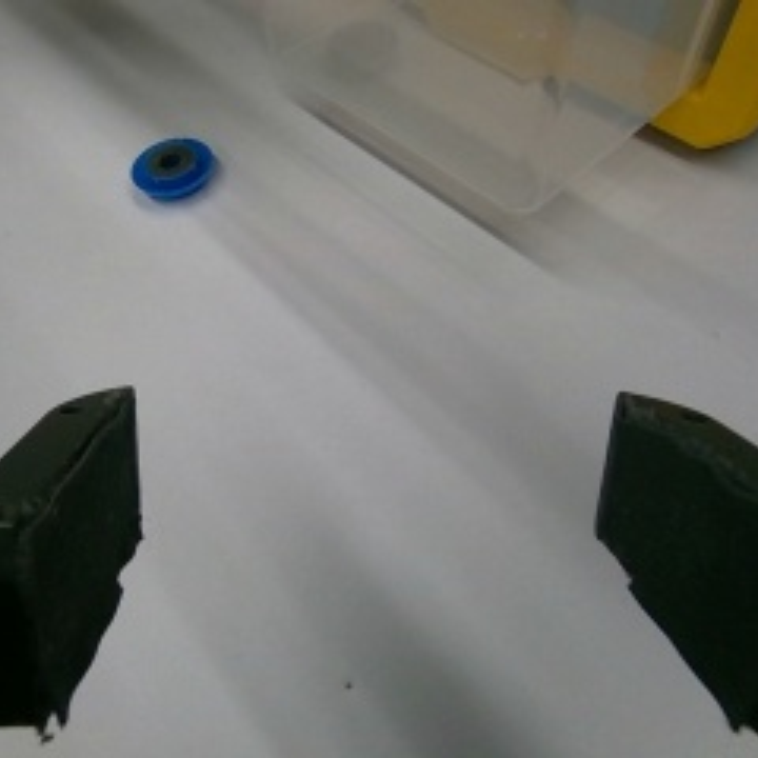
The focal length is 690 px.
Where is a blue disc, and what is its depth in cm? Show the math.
Pixel: (175, 165)
Edges: (147, 195), (199, 143)
Span in pixels = √((199 - 147)² + (195 - 143)²) = 74 px
True span ≈ 2.7 cm
Distance = focal length × true span / span in pixels = 690 × 2.7 / 74 = 25.2 cm
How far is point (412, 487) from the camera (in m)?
0.171
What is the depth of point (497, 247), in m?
0.210
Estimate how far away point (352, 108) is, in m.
0.246
